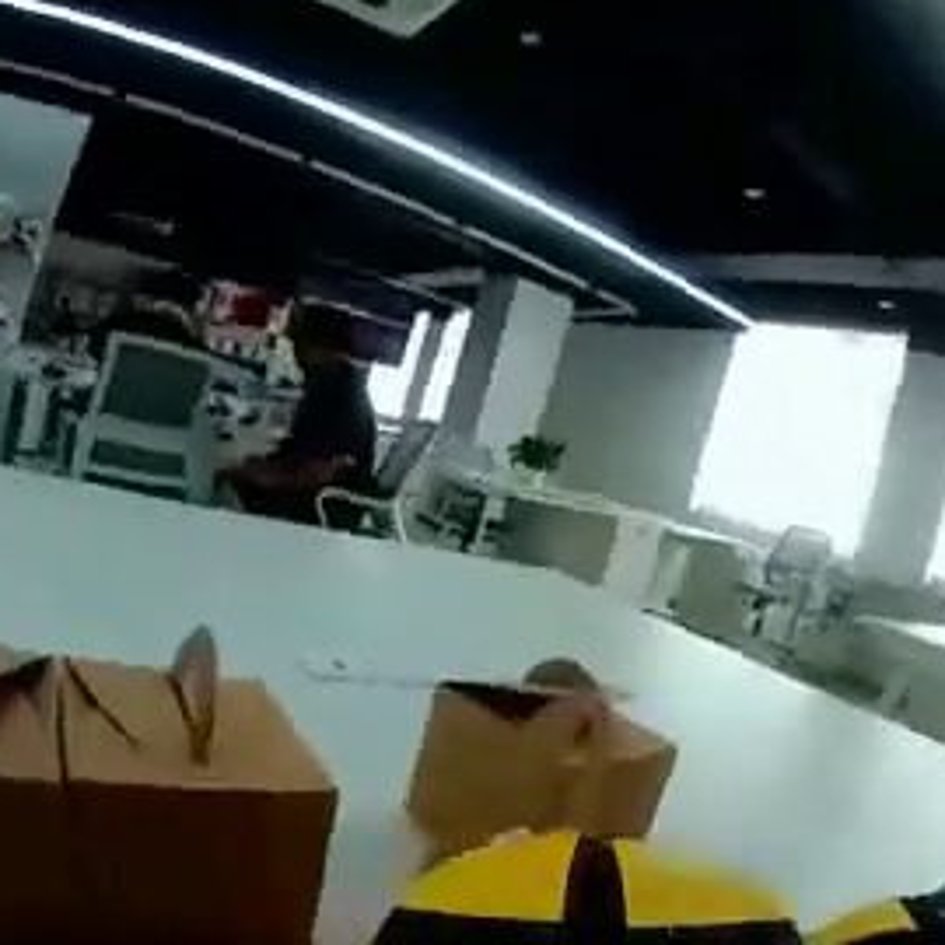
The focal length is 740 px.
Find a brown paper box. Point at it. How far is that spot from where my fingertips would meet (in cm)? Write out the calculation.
Where the fingertips would meet: at (558, 787), depth ≈ 12.4 cm
Brown paper box: at (537, 754), depth ≈ 32.6 cm
Forward = object depth - fingertip depth = 32.6 - 12.4 = 20.2 cm
Right of the fingertips ≈ -1.4 cm
Down from the fingertips ≈ 6.5 cm
Distance = sqrt(forward^2 + right^2 + down^2) = sqrt(20.2^2 + (-1.4)^2 + 6.5^2) = 21.3 cm
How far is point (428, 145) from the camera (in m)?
3.737
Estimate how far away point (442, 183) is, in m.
4.634
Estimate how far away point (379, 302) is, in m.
3.264
